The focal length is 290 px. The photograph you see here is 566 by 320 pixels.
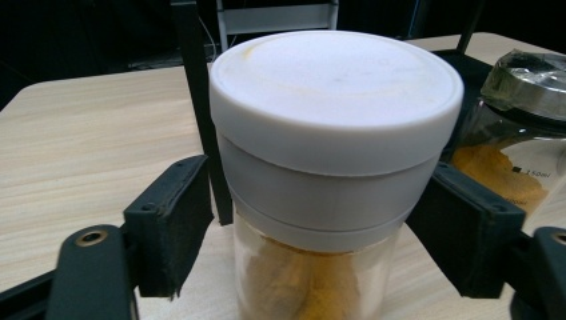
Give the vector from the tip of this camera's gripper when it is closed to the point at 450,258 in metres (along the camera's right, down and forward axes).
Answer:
(0.033, 0.019, -0.037)

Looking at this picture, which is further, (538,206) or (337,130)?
(538,206)

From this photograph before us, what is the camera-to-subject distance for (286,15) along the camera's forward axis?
1.890 metres

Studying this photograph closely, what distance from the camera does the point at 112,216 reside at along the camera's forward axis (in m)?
0.200

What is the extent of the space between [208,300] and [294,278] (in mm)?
101

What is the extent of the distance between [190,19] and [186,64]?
18 mm

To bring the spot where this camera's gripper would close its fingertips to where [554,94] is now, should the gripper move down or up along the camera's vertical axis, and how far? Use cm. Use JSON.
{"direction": "up", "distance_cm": 3.4}

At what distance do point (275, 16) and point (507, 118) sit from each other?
197.3cm

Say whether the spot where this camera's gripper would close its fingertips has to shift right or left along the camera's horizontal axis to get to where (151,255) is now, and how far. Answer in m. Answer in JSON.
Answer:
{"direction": "left", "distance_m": 0.040}

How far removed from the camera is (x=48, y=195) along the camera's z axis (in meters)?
0.216

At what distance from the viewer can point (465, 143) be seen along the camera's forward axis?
0.164 m

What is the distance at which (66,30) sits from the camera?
4.101 ft

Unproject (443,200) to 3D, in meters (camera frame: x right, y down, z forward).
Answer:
(0.043, 0.011, 0.076)

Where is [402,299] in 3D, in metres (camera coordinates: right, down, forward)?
(0.066, 0.076, 0.156)

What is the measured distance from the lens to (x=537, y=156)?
0.136 meters

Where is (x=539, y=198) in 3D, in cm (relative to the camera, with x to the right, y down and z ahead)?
(13.7, 2.0, 15.2)

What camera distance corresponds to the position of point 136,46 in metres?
1.983

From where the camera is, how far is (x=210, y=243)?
0.183 m

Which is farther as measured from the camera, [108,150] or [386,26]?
[386,26]

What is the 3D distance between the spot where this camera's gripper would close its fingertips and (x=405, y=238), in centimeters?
11.3

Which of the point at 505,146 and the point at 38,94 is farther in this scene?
the point at 38,94

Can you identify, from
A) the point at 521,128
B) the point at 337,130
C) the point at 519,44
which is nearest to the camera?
the point at 337,130

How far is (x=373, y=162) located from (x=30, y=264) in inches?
8.36

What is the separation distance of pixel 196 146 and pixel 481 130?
0.722 feet

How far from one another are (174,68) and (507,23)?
1031 mm

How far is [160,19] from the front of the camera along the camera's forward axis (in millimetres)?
1937

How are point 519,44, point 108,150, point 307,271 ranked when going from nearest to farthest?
1. point 307,271
2. point 108,150
3. point 519,44
